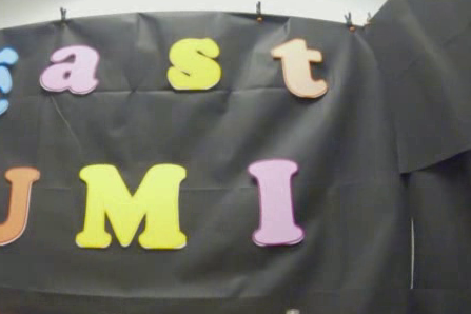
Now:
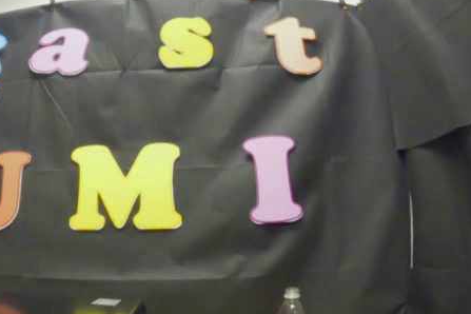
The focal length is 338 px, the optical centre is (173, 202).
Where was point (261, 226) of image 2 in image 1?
[264, 247]
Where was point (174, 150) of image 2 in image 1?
[180, 171]
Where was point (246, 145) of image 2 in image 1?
[250, 169]
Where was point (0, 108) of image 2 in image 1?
[10, 123]
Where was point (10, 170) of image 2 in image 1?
[18, 185]
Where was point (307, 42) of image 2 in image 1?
[313, 65]
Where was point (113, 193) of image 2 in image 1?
[119, 212]
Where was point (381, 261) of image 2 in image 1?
[382, 282]
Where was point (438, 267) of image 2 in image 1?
[437, 288]
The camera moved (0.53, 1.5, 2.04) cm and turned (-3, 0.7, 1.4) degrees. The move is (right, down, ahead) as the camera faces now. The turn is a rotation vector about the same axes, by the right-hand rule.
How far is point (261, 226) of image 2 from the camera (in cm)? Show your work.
Same point in image 1: (264, 247)
Lens distortion: too large to triangulate
Depth: about 98.0 cm
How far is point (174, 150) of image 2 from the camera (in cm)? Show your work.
Same point in image 1: (180, 171)
Lens distortion: too large to triangulate
Depth: about 106.3 cm
